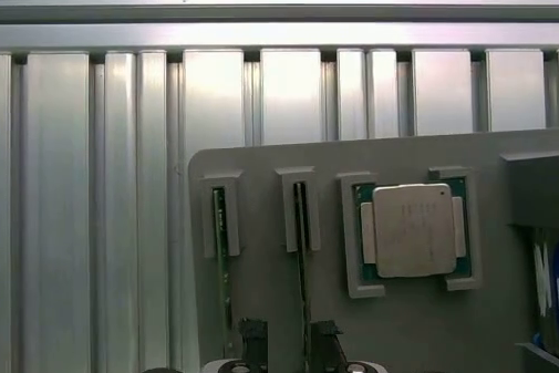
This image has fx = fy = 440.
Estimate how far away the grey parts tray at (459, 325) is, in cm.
22.1
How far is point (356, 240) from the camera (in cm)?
20.5
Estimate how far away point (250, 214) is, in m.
0.214
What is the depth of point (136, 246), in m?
0.221
